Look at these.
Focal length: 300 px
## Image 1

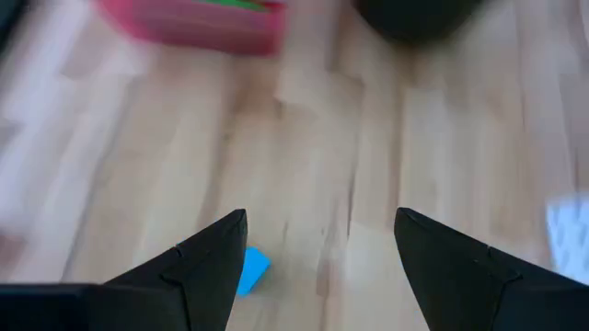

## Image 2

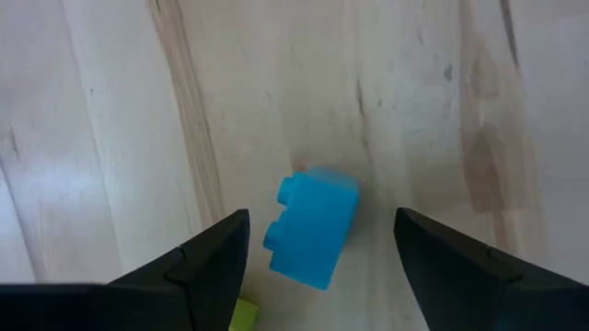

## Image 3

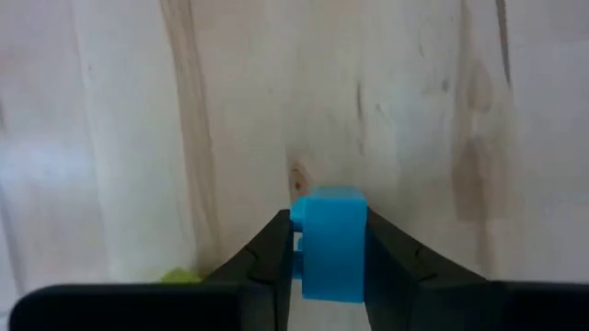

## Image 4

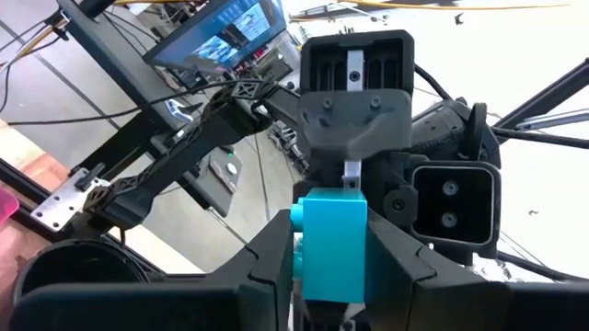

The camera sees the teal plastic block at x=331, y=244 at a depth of 90 mm.
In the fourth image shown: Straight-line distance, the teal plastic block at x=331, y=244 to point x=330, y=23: 4431 mm.
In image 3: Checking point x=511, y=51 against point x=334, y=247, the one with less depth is point x=334, y=247.
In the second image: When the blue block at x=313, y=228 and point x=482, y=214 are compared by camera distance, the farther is point x=482, y=214.
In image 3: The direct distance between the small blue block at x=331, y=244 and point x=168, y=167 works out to 82 mm.
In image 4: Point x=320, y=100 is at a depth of 154 mm.
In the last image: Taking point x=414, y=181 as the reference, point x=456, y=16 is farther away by 2937 mm.
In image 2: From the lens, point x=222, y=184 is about 127 mm away.
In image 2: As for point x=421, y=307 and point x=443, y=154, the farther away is point x=443, y=154.
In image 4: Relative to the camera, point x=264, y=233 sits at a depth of 83 mm.
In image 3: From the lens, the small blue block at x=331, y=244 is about 89 mm away.
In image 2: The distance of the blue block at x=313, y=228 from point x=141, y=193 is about 88 mm.
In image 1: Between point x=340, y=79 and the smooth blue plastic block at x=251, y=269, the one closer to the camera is the smooth blue plastic block at x=251, y=269.
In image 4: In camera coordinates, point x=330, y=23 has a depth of 4024 mm.
